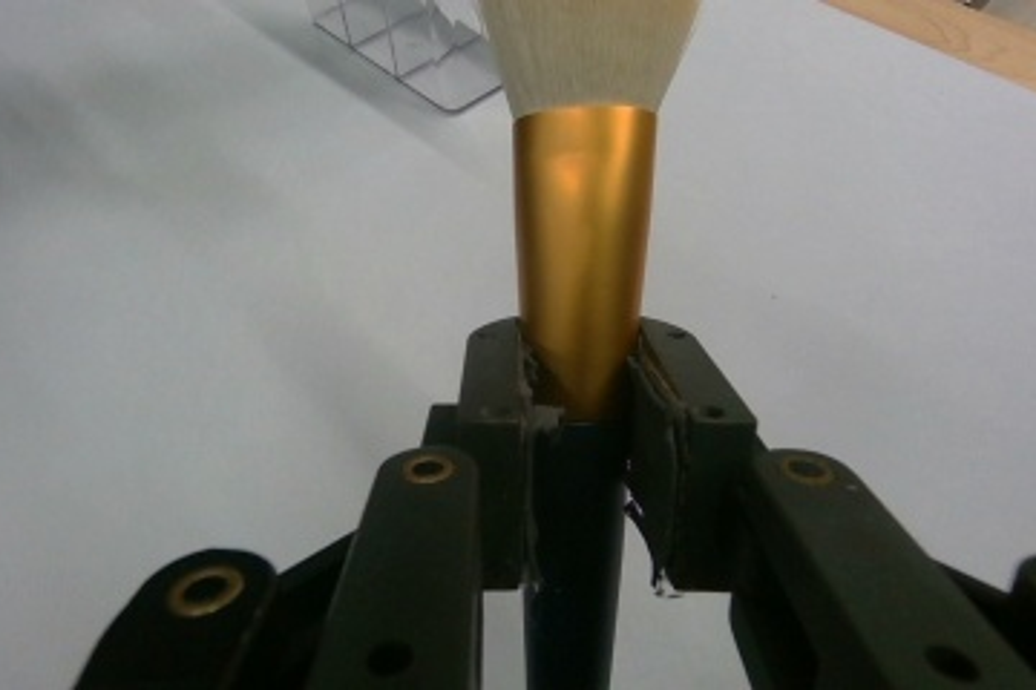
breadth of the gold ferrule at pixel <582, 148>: 16 mm
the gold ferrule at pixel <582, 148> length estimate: 40 mm
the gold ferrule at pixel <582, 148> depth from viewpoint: 77 mm
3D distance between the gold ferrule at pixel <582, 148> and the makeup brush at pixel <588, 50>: 11 mm
